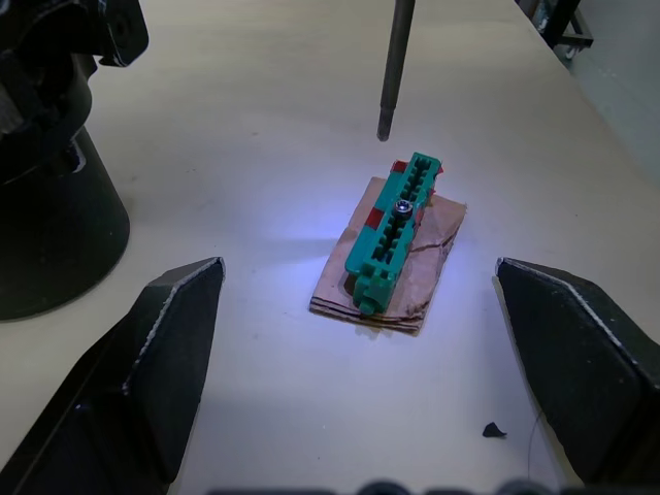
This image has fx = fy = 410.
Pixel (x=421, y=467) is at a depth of 7.8 cm.
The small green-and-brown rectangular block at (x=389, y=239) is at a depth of 10.2 cm.
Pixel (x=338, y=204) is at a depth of 12.3 cm.
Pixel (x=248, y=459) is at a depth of 7.8 cm.
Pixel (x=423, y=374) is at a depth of 9.1 cm.
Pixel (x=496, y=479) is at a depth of 7.6 cm.
